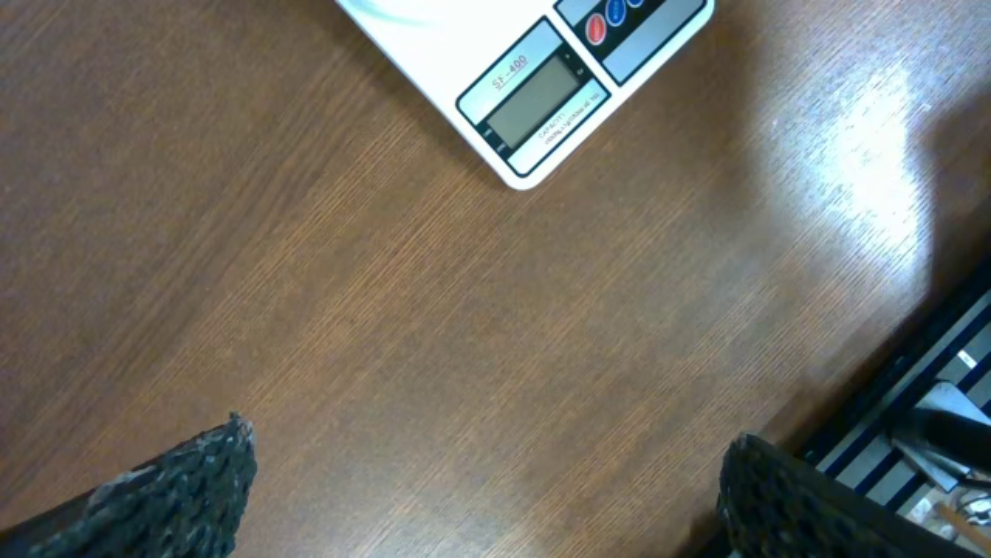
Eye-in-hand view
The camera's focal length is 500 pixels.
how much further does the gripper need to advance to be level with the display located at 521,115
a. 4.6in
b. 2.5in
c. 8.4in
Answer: c.
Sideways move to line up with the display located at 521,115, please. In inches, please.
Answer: 0.5in right
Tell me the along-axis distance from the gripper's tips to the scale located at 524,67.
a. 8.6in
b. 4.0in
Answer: a.
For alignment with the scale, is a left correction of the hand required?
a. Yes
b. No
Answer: b.
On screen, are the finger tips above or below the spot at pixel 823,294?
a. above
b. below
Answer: b.
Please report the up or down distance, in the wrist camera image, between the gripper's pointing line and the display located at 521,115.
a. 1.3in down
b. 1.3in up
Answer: b.
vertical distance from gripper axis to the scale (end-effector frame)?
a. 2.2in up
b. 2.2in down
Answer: a.
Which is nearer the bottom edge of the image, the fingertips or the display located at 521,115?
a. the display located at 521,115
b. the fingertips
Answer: b.
